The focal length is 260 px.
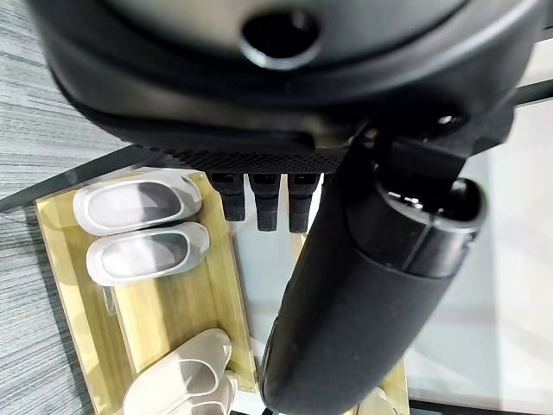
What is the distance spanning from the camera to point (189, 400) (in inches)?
19.57

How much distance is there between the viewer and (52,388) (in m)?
0.56

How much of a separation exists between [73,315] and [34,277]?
4.95 inches

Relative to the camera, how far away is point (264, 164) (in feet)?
0.27

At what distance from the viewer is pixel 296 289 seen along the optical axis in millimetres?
76

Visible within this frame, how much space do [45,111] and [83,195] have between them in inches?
14.71

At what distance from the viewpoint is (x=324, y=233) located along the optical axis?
0.214 feet

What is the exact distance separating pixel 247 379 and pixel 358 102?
2.220ft

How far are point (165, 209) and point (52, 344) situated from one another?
42.3 centimetres

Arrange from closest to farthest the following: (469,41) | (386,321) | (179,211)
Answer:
(469,41)
(386,321)
(179,211)

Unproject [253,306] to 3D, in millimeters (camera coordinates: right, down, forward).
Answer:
(-83, 213, 627)

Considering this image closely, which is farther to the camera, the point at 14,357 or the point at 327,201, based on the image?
the point at 14,357

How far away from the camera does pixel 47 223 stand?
1.667ft

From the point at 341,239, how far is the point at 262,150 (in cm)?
2.9

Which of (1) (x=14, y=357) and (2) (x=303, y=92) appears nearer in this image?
(2) (x=303, y=92)

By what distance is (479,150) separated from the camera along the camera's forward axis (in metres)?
0.06

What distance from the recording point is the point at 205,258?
58.1 centimetres

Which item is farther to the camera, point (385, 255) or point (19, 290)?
point (19, 290)

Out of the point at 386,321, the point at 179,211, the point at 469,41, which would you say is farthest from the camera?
the point at 179,211

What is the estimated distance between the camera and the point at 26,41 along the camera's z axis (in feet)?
1.80

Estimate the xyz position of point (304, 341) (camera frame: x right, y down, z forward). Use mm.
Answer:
(5, 35, 75)

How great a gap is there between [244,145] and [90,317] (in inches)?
26.08

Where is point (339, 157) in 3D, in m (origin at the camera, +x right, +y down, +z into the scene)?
(0.014, -0.017, 0.072)
